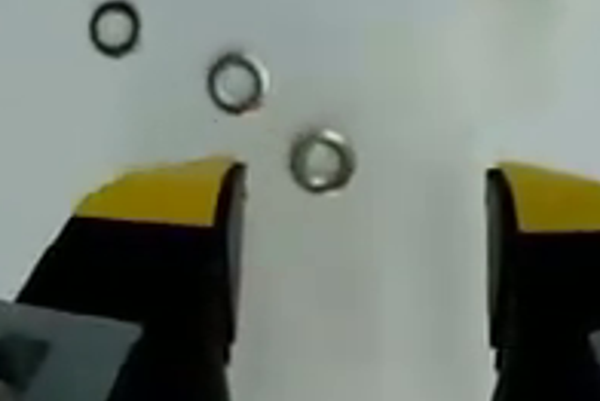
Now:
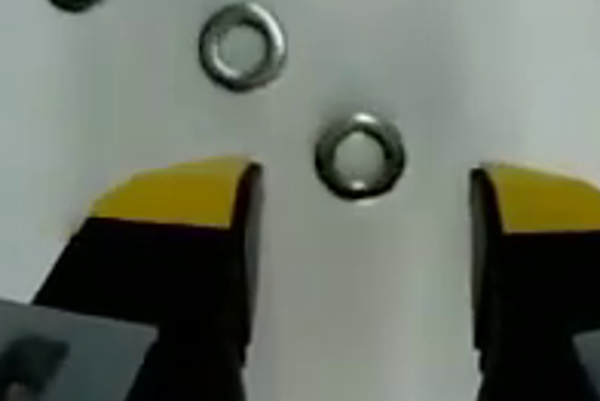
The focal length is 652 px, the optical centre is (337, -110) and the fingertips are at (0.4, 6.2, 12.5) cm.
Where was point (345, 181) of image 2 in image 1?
[310, 177]
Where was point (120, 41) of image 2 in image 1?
[152, 80]
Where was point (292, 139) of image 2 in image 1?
[272, 146]
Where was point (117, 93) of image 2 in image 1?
[151, 119]
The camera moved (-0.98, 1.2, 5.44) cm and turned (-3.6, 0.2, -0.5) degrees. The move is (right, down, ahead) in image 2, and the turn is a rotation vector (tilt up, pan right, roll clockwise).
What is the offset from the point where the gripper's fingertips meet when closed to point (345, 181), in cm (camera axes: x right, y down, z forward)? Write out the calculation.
Same point in image 1: (310, 177)
Lens distortion: too large to triangulate
Estimated depth ≈ 12.8 cm
Right of the camera ≈ 0.2 cm
Down from the camera ≈ 6.1 cm
Offset = (right, down, depth) - fingertips = (0.2, 6.1, 12.8) - (0.4, 6.2, 12.5) = (-0.2, -0.1, 0.3) cm
Between the fingers? yes
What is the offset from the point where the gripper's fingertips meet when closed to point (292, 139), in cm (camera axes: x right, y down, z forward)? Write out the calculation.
Same point in image 1: (272, 146)
Lens distortion: too large to triangulate
Estimated depth ≈ 13.1 cm
Right of the camera ≈ -1.0 cm
Down from the camera ≈ 5.3 cm
Offset = (right, down, depth) - fingertips = (-1.0, 5.3, 13.1) - (0.4, 6.2, 12.5) = (-1.4, -0.9, 0.6) cm
Between the fingers? maybe
